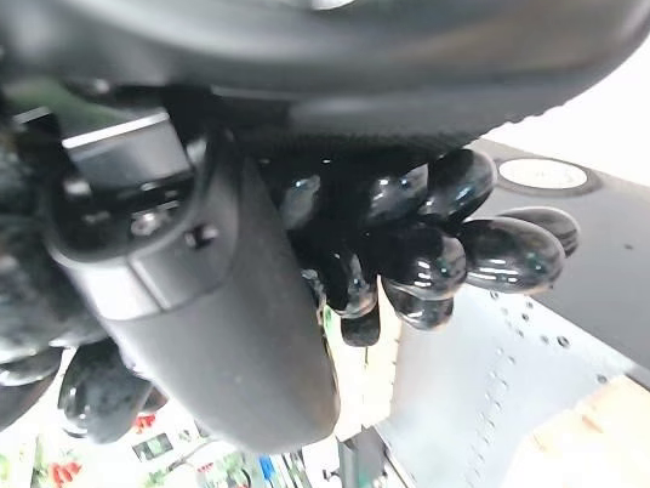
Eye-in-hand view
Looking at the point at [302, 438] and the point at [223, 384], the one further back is the point at [302, 438].
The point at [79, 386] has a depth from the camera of 83 mm.
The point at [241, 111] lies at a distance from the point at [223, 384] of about 50 mm.
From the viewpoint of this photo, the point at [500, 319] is 428 mm away.
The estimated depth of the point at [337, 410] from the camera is 98 mm.
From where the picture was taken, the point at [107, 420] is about 85 mm away.
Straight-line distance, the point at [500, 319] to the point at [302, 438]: 401 mm.
